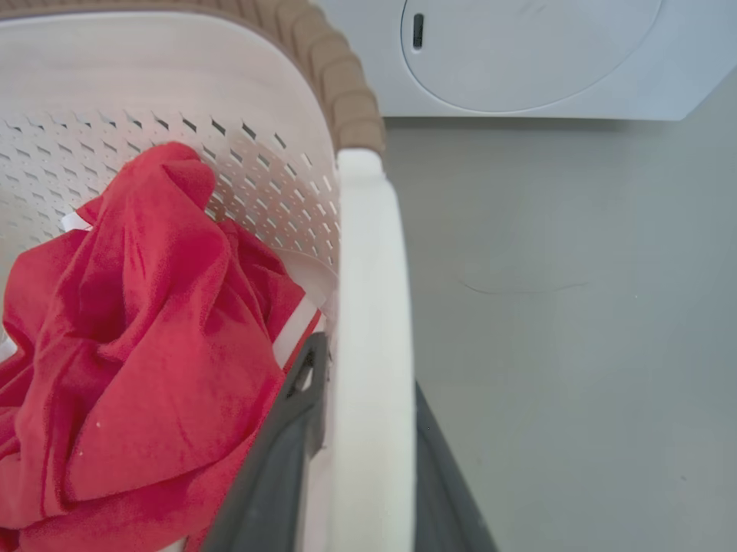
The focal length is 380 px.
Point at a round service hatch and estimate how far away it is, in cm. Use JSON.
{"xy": [504, 56], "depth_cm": 16.1}
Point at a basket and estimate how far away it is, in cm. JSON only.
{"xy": [16, 93], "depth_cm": 12.3}
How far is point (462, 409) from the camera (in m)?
0.179
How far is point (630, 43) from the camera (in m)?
0.146
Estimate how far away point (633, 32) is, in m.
0.142
